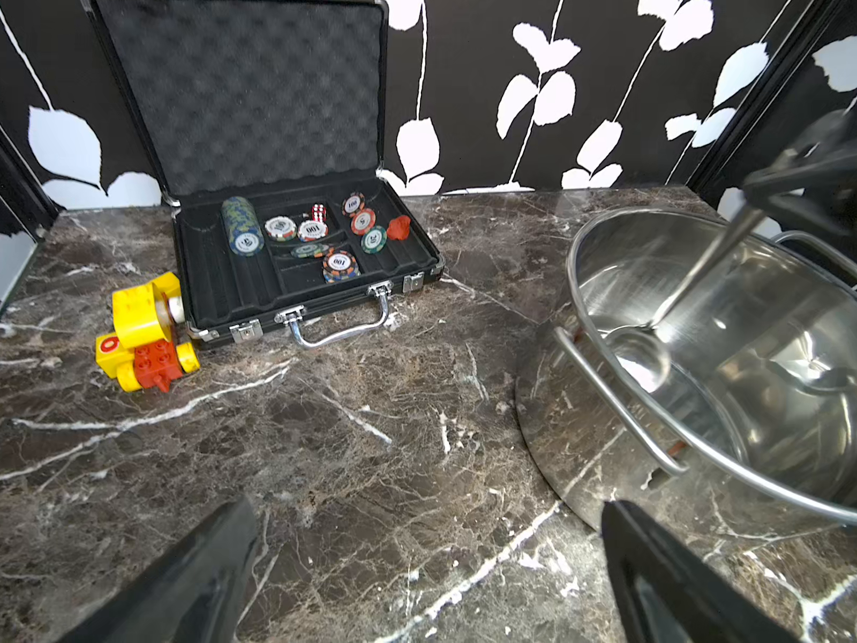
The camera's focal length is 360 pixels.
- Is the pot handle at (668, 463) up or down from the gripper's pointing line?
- Down.
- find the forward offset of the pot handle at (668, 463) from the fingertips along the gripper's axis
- Around 87 mm.
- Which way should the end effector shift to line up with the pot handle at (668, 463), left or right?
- Right.
